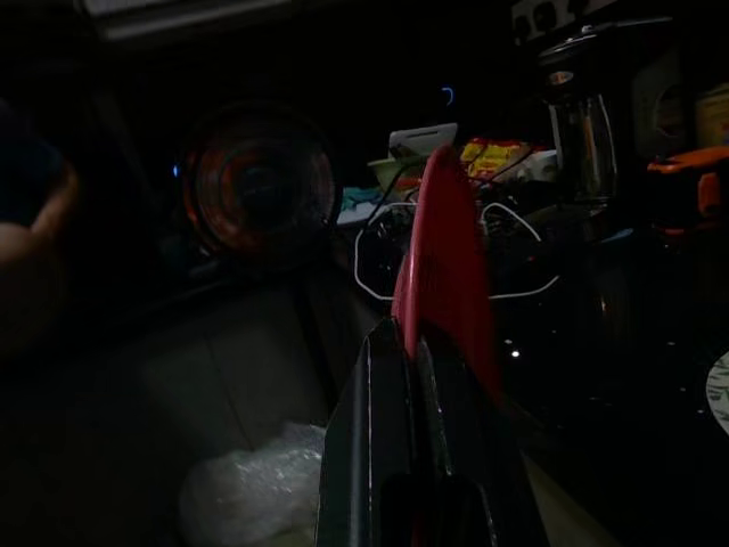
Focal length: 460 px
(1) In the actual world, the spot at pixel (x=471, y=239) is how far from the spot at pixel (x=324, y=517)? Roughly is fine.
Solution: 138 mm.
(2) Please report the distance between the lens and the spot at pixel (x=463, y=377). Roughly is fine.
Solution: 80 mm.
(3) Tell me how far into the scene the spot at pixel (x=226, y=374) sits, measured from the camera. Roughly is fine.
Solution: 1080 mm.
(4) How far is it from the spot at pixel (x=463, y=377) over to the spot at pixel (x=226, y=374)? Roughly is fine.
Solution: 1084 mm.
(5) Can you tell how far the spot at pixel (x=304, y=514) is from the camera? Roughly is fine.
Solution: 899 mm.
